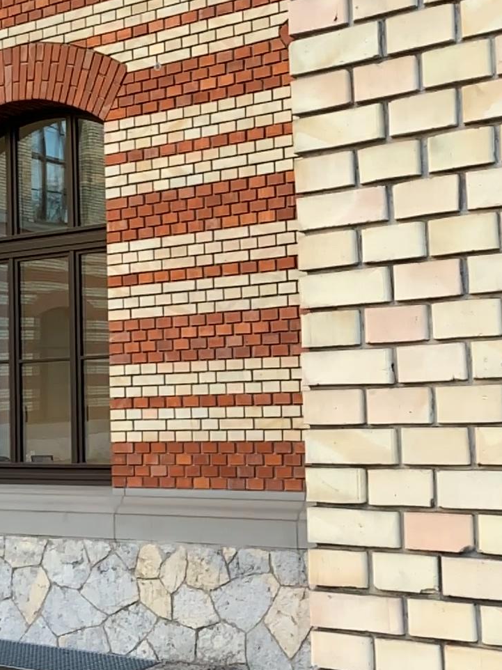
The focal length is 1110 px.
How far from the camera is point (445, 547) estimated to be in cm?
178

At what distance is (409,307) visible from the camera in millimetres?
1836

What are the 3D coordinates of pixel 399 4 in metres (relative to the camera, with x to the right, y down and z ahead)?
(0.25, -0.56, 1.85)

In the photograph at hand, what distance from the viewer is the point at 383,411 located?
186 cm

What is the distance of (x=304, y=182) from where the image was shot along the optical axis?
6.45 ft

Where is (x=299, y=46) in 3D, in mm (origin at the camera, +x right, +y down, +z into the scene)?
(87, -516, 1975)

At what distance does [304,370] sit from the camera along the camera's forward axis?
1970 mm

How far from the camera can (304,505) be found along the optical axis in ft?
6.42

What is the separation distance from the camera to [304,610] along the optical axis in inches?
77.1

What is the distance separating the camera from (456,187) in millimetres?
1791

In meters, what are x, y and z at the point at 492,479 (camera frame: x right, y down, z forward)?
(0.38, 0.23, 1.74)

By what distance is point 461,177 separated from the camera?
1.78 metres
